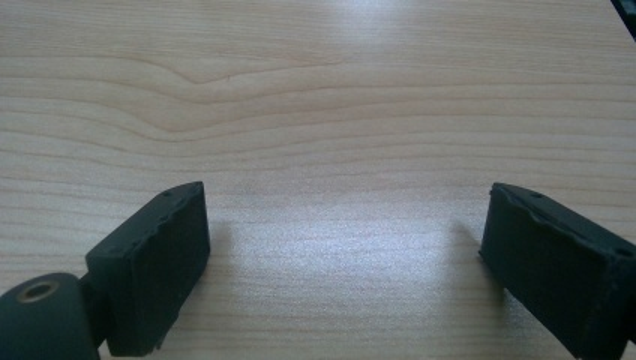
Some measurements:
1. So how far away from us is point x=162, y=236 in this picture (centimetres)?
Somewhere near 6.5 centimetres.
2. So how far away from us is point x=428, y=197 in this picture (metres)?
It's about 0.114 metres away.
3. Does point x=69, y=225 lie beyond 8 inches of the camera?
No.
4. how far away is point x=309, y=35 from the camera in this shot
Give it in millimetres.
Close to 154 millimetres.
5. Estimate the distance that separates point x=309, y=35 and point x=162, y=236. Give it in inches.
It's about 4.8 inches.
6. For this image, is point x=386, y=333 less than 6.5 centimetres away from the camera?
No.
